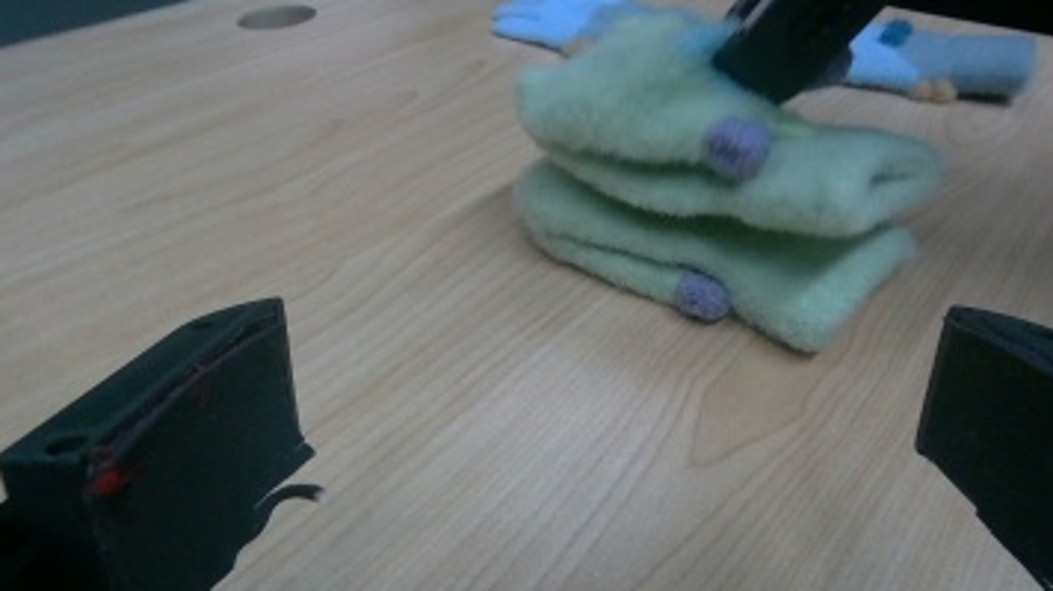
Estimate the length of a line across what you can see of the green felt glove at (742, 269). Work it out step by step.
Physical size ≈ 10.0 cm
Opposite edges: (529, 230), (867, 292)
Size in pixels = √((867 - 529)² + (292 - 230)²) = 344 px
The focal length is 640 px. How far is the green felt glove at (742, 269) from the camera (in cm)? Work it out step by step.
Depth = focal length · physical size / size in pixels = 640 · 10.0 / 344 = 18.6 cm
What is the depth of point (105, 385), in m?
0.065
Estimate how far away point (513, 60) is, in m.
0.346
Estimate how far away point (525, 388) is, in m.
0.170
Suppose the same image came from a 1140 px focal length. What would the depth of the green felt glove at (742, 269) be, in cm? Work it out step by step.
Depth = focal length · physical size / size in pixels = 1140 · 10.0 / 344 = 33.1 cm
